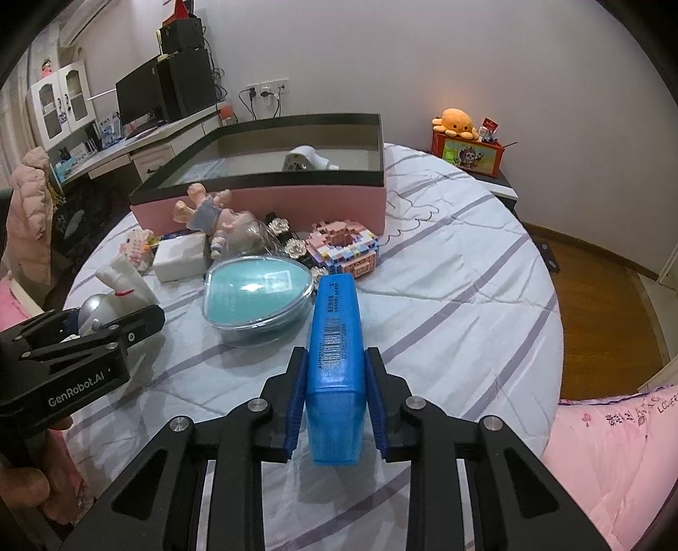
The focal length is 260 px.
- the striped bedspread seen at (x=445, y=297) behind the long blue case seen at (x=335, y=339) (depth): 59 millimetres
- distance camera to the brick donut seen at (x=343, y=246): 192 millimetres
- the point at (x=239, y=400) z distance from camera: 134 millimetres
